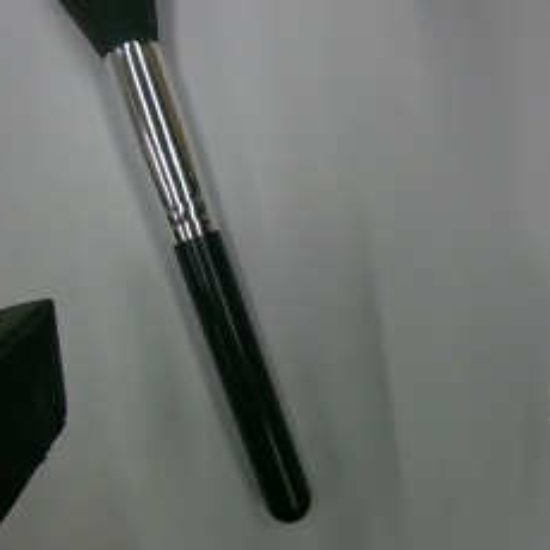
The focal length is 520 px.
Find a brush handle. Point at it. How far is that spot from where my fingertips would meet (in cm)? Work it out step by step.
Where the fingertips would meet: at (310, 326), depth: about 11.2 cm
Brush handle: at (202, 254), depth: about 11.7 cm
Ahead = object depth - fingertip depth = 11.7 - 11.2 = 0.5 cm
Right of the fingertips: about -2.4 cm
Down from the fingertips: about -1.6 cm
Distance = sqrt(ahead^2 + right^2 + down^2) = sqrt(0.5^2 + (-2.4)^2 + (-1.6)^2) = 2.9 cm
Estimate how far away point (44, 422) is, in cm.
8.5
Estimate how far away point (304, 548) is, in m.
0.136
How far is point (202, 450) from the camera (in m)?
0.132
